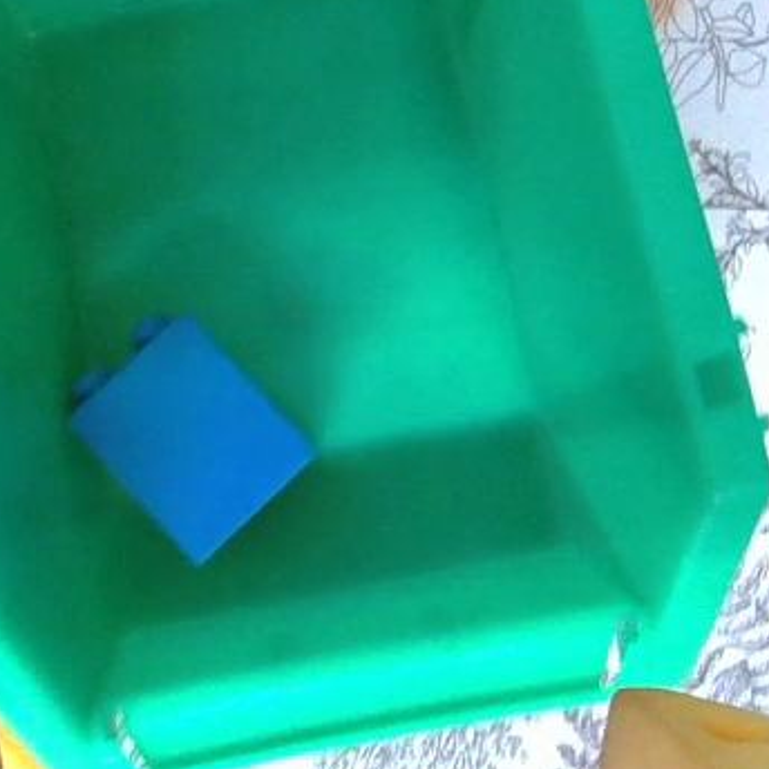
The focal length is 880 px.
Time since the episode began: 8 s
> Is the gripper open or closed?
It can't be told for sure, as too little of the gripper is in view.
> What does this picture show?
A blue toy brick with studs lies on its side in a green plastic bin, which sits on a white surface with dark botanical drawings.
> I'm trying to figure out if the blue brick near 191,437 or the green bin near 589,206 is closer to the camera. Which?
The green bin
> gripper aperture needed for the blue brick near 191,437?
About 39 mm
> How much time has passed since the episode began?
8 seconds
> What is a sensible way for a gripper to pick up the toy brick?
Grip it by two opposite flat sides and lift it straight up, clear of the walls around it.
